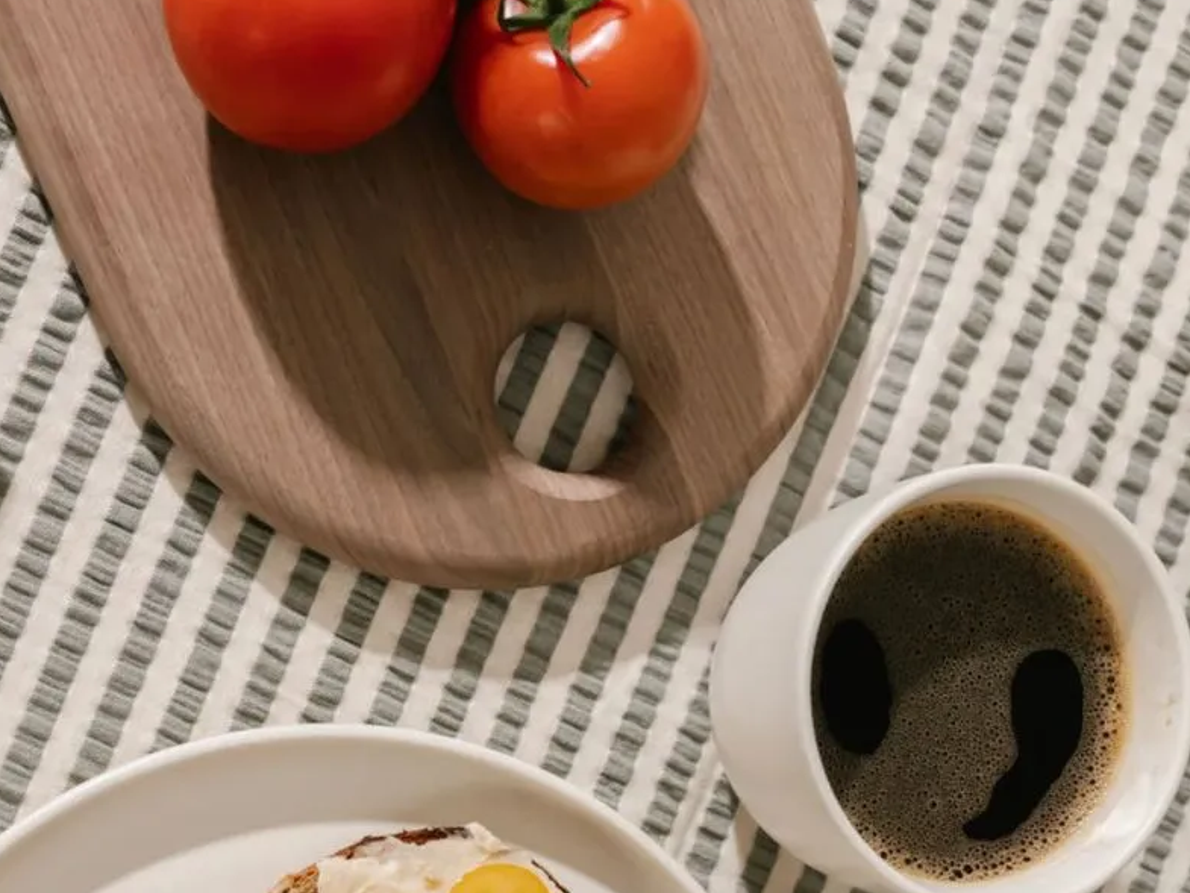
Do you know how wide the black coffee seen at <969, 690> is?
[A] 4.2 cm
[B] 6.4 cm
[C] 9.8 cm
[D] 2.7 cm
B
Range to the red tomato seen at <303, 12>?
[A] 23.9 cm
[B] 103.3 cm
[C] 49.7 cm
C
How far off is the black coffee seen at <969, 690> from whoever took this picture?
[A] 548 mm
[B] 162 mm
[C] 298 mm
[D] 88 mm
A
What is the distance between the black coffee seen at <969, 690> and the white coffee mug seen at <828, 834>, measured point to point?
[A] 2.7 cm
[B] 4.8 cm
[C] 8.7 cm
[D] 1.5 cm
B
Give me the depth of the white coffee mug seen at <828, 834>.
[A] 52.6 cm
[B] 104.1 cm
A
